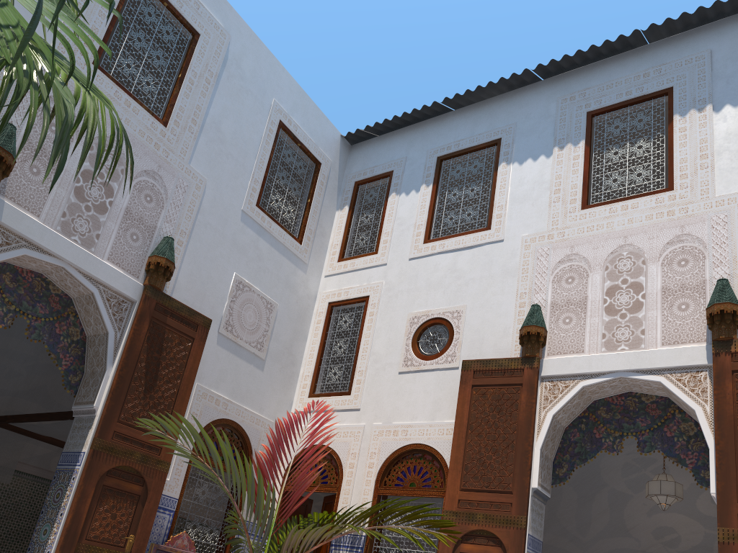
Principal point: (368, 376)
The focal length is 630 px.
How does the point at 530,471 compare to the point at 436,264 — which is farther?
the point at 436,264

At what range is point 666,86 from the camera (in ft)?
15.9

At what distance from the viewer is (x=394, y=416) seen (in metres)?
5.03

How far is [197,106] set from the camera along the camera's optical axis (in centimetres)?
501

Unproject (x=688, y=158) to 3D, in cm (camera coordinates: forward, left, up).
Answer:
(449, -227, 155)

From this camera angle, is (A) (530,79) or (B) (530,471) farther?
(A) (530,79)

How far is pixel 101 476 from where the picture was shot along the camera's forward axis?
13.2 feet

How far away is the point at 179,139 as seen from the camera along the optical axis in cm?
484

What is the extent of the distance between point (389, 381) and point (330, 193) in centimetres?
232

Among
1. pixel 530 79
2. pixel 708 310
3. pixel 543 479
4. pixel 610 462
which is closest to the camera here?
pixel 708 310

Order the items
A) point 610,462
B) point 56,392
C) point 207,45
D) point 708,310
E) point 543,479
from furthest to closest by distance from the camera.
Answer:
point 56,392
point 610,462
point 207,45
point 543,479
point 708,310

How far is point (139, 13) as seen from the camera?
18.6 feet

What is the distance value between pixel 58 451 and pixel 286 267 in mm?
3269

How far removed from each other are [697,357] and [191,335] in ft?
11.3

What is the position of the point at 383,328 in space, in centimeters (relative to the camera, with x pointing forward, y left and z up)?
(547, -13, 41)

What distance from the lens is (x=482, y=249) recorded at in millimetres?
5209

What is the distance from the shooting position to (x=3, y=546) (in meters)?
6.21

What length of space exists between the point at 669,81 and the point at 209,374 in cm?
420

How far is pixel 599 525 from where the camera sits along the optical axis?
19.9 feet

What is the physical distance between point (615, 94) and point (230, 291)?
3.49 m

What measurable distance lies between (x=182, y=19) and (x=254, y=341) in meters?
2.59

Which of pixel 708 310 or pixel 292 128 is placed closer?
pixel 708 310

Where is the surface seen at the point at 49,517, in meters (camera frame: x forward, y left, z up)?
(3.96, 2.01, -0.89)
